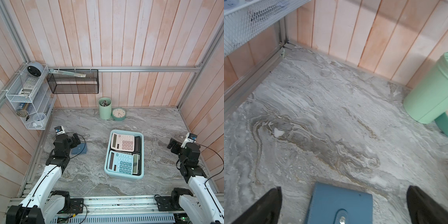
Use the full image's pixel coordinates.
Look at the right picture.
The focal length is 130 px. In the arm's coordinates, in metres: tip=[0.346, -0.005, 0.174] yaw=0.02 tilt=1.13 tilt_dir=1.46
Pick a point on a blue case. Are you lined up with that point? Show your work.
Blue case: at (338, 207)
Where the gripper would land if it went straight down: (320, 208)
Gap right in the image ≈ 0.029 m
Gap up in the image ≈ 0.003 m
Image right, in the arm's axes = (cos(yaw), sin(yaw)) = (cos(0.02), sin(0.02)) = (1.000, 0.020)
Image up, in the arm's axes = (-sin(yaw), cos(yaw)) = (-0.020, 1.000)
Move = gap right × image right + gap up × image up = 0.029 × (1.000, 0.020) + 0.003 × (-0.020, 1.000) = (0.029, 0.004) m
Target = tip + move = (0.346, -0.005) + (0.029, 0.004) = (0.375, -0.001) m
Length of the move = √(0.029² + 0.004²) = 0.029 m
Lined up (within 0.02 m)? 0.029 ≥ 0.02, so no
